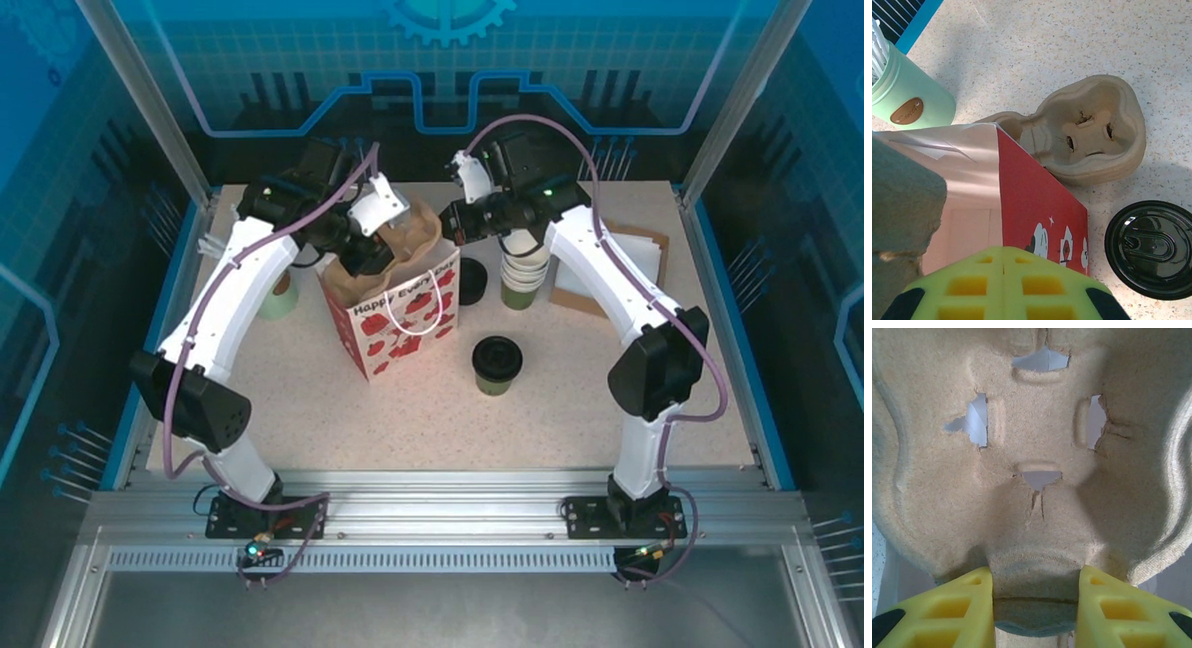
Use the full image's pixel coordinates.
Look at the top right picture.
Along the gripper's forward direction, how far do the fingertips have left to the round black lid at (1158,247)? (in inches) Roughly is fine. 5 in
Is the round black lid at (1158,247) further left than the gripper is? no
